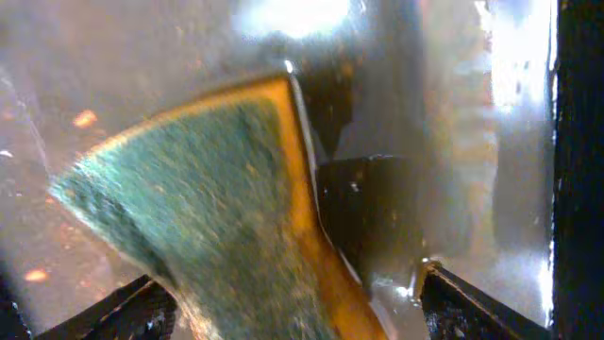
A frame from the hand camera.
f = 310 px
Q: The surface at (547, 263) from the surface at (267, 49), distance (cm)? Tell me briefly.
A: distance from the surface at (547, 263) to the surface at (267, 49) is roughly 10.7 cm
Q: Has the surface at (127, 117) got more than 11 cm of space between it and the camera?
A: No.
Q: depth from camera for the surface at (547, 263)
(Unit: cm) Tell me briefly.
A: In camera coordinates, the surface at (547, 263) has a depth of 9.4 cm.
